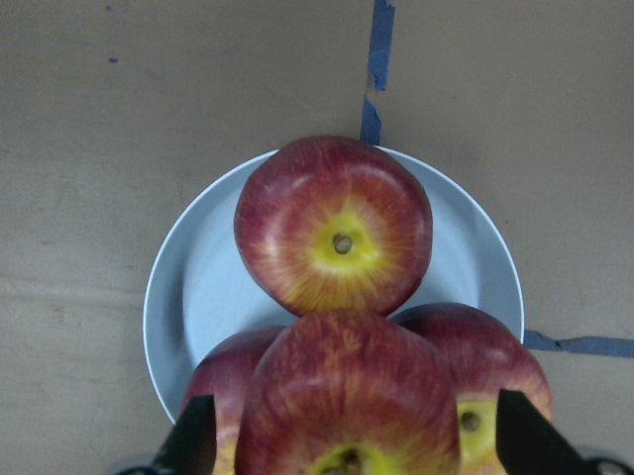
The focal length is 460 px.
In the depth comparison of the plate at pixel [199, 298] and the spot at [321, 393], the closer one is the spot at [321, 393].
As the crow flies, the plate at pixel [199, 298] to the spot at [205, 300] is 0.003 metres.
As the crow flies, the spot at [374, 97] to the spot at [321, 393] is 0.151 metres.
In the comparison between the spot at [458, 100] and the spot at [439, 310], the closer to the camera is the spot at [439, 310].
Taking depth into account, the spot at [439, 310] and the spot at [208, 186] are 0.121 metres apart.
